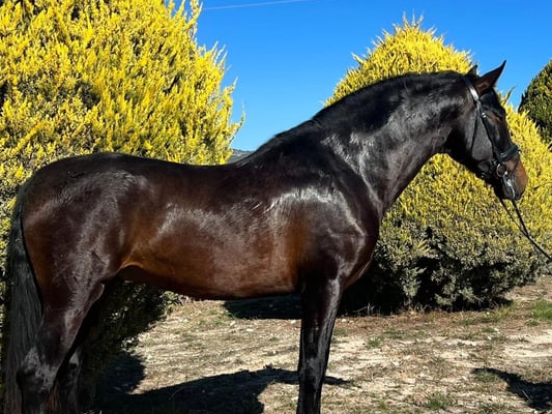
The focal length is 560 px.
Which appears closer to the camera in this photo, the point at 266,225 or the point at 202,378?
the point at 266,225

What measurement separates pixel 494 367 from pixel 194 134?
373 centimetres

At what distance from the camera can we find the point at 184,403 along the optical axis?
4812mm

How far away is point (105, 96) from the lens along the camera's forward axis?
391 cm

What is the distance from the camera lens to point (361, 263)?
3.47 meters

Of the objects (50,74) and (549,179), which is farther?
(549,179)

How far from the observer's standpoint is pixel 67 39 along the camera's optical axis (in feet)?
12.7

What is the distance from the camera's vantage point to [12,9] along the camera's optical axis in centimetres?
379

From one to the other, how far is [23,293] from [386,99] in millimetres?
2518

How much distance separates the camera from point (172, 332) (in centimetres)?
801

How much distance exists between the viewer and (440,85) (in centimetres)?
373

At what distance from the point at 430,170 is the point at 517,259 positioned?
169cm

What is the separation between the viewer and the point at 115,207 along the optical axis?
126 inches

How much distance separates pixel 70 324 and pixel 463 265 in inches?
228

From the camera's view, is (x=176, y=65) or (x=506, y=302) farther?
(x=506, y=302)

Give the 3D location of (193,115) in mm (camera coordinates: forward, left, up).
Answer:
(4766, 694, 768)

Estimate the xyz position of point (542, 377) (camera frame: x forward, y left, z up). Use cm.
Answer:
(524, -252, -161)

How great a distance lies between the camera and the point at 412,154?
12.1 ft

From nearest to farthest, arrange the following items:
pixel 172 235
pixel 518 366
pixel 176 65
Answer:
pixel 172 235, pixel 176 65, pixel 518 366

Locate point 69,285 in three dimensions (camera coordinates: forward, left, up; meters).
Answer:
(3.11, 1.13, -0.43)

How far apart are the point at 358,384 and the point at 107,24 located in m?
3.70

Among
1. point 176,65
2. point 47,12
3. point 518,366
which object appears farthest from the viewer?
point 518,366

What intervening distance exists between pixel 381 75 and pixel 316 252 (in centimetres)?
509
